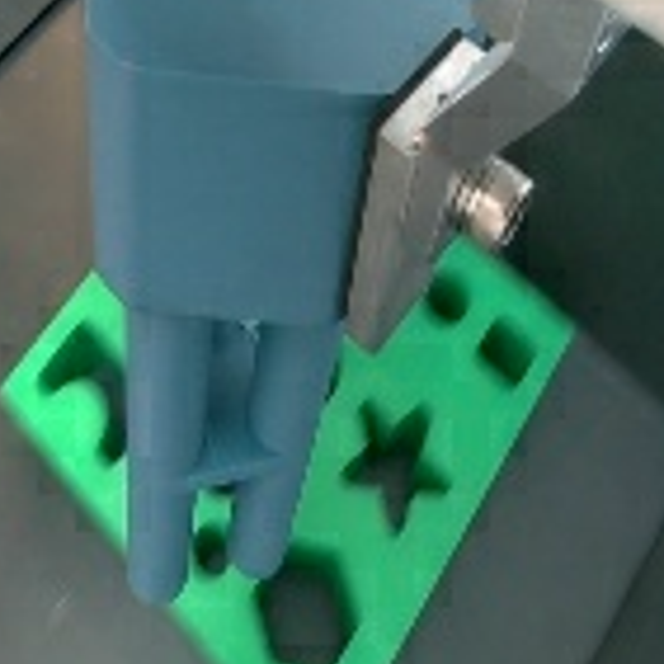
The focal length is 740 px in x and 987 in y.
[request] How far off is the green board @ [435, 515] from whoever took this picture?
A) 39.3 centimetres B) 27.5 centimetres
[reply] A
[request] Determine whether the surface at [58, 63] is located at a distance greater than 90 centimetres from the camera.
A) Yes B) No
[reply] B
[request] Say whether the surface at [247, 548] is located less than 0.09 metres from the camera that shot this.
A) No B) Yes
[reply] A
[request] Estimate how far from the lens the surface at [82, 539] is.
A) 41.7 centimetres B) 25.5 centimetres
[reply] A
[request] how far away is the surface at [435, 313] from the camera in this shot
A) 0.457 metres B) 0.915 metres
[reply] A
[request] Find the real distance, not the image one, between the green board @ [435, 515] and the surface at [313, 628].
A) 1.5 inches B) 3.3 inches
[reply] B
